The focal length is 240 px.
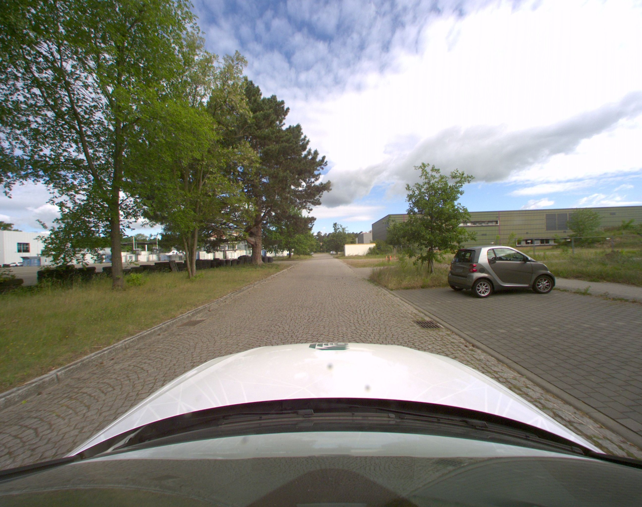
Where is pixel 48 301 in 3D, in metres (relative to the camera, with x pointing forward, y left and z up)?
(7.48, 8.64, -1.53)

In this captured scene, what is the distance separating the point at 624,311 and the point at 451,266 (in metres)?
4.04

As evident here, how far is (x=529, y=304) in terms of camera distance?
20.0ft

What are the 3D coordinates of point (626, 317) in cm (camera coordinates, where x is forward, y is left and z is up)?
(474, -595, -128)

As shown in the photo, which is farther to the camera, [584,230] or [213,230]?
[584,230]

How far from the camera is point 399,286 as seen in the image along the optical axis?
32.2ft

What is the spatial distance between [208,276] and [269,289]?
18.1 feet

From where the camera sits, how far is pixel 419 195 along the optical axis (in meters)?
11.2

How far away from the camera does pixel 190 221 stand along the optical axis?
10245mm

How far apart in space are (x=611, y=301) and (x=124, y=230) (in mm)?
15787

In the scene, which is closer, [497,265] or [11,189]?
[497,265]

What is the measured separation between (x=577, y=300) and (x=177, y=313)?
10286mm

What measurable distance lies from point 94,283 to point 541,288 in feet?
52.5

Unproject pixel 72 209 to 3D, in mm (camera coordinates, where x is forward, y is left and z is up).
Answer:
(9618, 10146, 1689)

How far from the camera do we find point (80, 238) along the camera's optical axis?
933cm

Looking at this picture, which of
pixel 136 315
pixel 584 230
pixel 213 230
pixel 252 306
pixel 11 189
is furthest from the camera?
pixel 584 230

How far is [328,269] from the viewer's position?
20457 mm

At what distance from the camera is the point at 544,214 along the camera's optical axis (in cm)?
6271

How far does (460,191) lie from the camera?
38.5 ft

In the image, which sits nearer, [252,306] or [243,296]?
[252,306]

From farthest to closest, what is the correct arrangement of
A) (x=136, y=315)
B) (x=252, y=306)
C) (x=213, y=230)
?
(x=213, y=230)
(x=252, y=306)
(x=136, y=315)

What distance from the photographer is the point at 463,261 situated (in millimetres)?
7838

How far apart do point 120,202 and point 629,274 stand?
1697 centimetres
